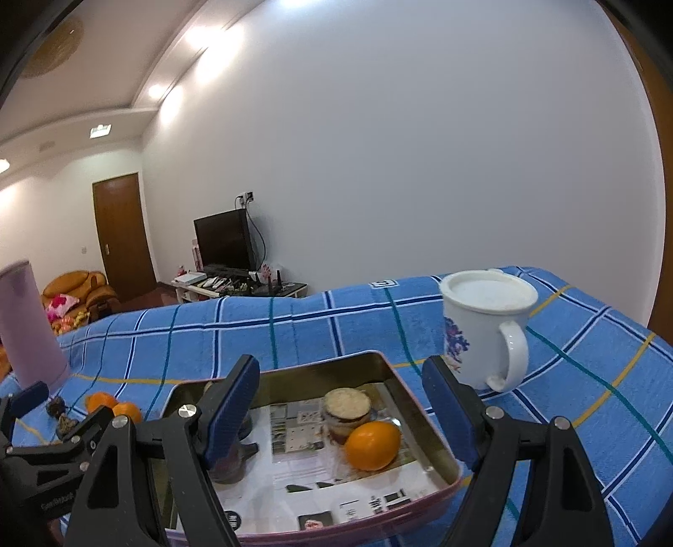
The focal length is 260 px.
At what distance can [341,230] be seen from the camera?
1387 mm

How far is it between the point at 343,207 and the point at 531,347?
1.230m

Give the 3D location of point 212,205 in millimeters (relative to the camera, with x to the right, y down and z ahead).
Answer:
(-1138, -758, 2034)

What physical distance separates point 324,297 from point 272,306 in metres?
0.069

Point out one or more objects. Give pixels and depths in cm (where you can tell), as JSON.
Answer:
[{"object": "orange", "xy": [372, 444], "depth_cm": 14.9}, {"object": "lilac cylinder", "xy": [30, 324]}, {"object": "tin", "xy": [425, 421], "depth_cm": 14.8}, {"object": "mug", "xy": [487, 327], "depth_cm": 18.7}]

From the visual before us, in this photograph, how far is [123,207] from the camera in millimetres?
2970

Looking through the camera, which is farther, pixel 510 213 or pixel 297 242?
pixel 297 242

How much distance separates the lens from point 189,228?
2.421m

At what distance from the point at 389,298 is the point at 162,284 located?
4457mm

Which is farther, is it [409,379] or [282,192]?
[282,192]

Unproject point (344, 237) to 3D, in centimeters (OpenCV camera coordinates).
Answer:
(2.8, -28.9, 139.1)

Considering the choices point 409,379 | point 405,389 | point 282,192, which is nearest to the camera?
point 405,389

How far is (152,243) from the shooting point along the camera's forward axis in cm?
345.5

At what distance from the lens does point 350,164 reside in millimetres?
1222

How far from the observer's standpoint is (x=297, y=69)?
114.8cm

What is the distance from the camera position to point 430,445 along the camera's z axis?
0.478ft

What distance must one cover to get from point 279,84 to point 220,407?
1849mm

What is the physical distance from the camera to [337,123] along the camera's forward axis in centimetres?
117.0
